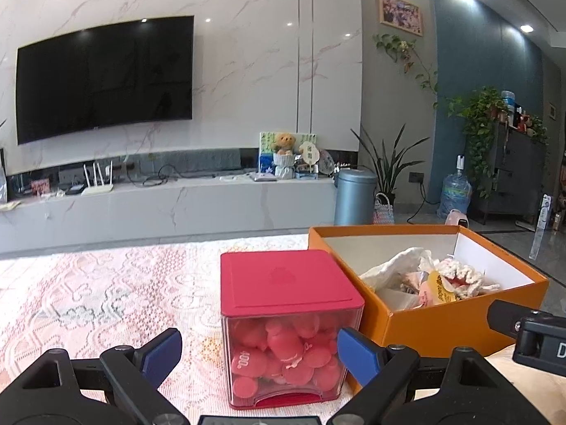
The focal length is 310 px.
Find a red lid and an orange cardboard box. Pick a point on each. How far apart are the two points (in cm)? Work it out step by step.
Red lid: at (261, 284), depth ≈ 26.2 cm
Orange cardboard box: at (439, 328), depth ≈ 24.0 cm
Gap across the image ≈ 16.7 cm
Depth gap = 26.2 − 24.0 = 2.2 cm
Distance = √(gap across the image² + depth gap²) = √(16.7² + 2.2²) = 16.8 cm
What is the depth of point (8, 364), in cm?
27.7
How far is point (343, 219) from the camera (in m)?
1.764
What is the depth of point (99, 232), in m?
1.639
